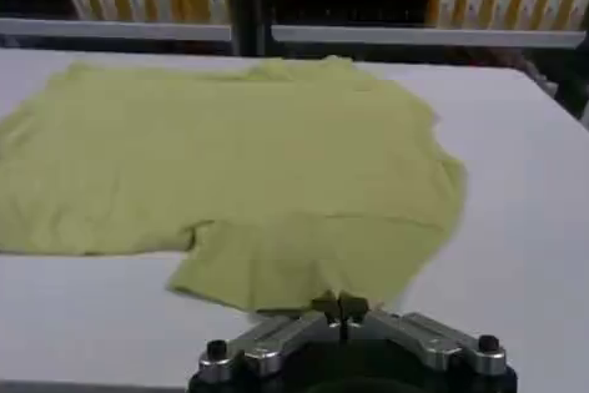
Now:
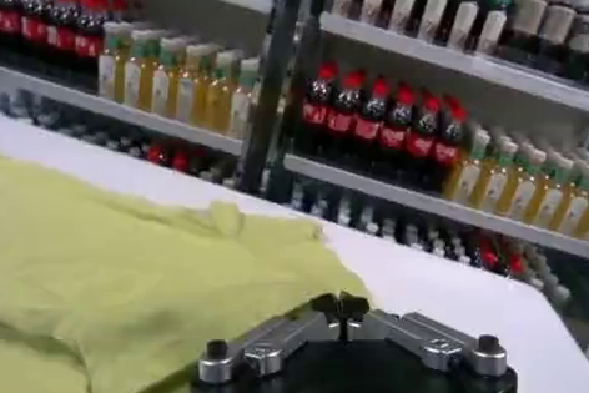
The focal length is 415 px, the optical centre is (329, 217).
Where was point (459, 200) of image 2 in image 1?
[443, 24]
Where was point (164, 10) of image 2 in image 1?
out of view
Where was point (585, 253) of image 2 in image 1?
[567, 43]
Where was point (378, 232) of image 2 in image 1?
hidden
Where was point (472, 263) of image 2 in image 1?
hidden
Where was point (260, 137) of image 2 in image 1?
[245, 15]
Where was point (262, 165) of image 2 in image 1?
[254, 44]
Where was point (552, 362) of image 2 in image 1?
[532, 113]
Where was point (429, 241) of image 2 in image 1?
hidden
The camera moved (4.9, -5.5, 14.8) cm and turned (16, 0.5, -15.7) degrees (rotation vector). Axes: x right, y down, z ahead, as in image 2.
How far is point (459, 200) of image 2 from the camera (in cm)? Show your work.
Same point in image 1: (443, 24)
Lens distortion: small
Corrected for the turn = (443, 24) rotated by (-16, -0.5, 15.7) degrees = (460, 184)
Shift in y = 184 − 200 = -16 px
Pixels from centre = 184 − 217 = -33 px
Depth = (focal length × move down − pixels from centre × move ahead) ÷ shift = (415 × (-5.5) − (-33) × 14.8) ÷ (-16) = (-2282.5 − (-488.4)) ÷ (-16) = -1794.1 ÷ (-16) = 112.1 cm
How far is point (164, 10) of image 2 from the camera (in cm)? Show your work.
Same point in image 1: out of view, so can't triangulate
Estimated depth ≈ 129.1 cm
